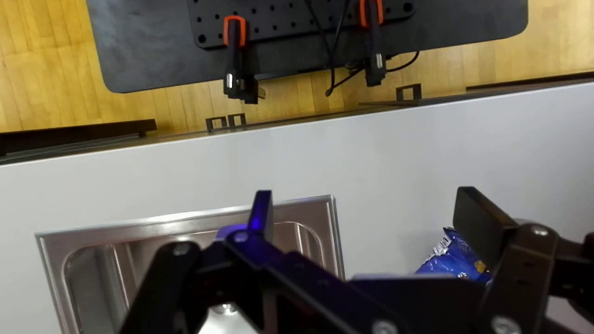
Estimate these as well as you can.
Seen from the camera, of pixel x=487, y=178 and pixel x=36, y=150 the further one is pixel x=36, y=150.
The camera is separated from pixel x=148, y=283 by 3.6 inches.
The actual distance between pixel x=36, y=150 and pixel x=487, y=178 is close to 35.1 inches.
From the viewpoint of this photo, pixel x=440, y=91 is 53.8 inches away.
The distance separating pixel x=287, y=128 and pixel x=148, y=283 is roughly 16.3 inches.
In the real scene, pixel x=440, y=91 and pixel x=499, y=73 are separated by 9.3 inches, point to point.
The scene depth at pixel x=287, y=128 is 19.6 inches.
Relative to the camera, pixel x=547, y=102 sits at a depth of 18.6 inches.
